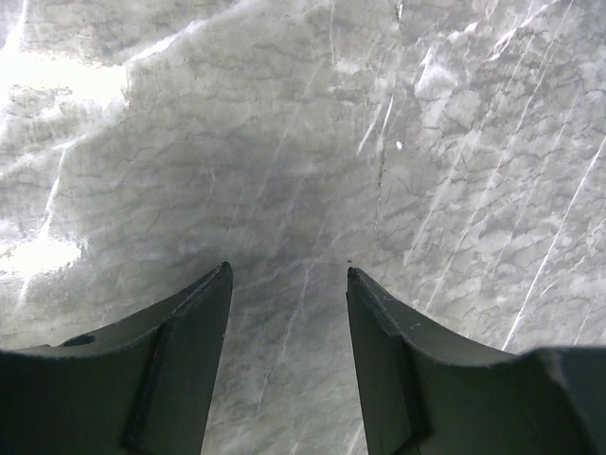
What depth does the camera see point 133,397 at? Depth: 69 mm.
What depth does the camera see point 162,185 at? Depth: 136 mm.
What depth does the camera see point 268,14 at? Depth: 137 mm.
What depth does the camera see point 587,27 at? Depth: 203 mm.
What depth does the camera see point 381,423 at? Depth: 88 mm.
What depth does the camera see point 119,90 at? Depth: 123 mm.
